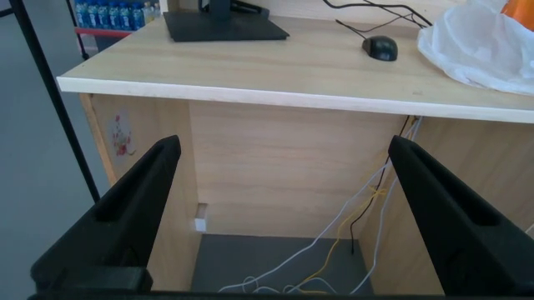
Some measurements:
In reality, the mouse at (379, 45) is 0.060 m wide.
